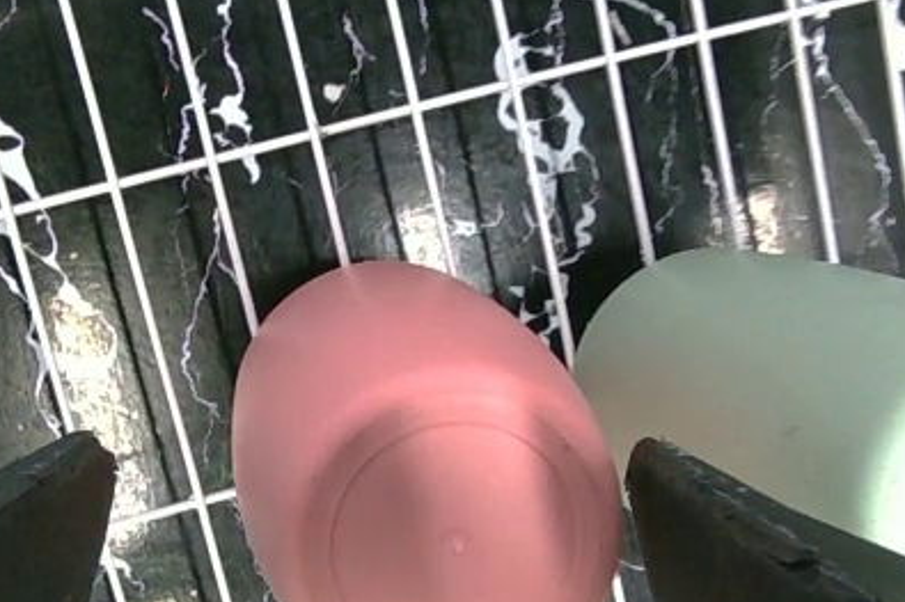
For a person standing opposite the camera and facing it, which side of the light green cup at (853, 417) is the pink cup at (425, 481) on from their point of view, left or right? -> right
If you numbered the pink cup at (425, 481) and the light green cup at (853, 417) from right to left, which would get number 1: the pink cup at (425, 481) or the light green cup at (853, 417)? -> the light green cup
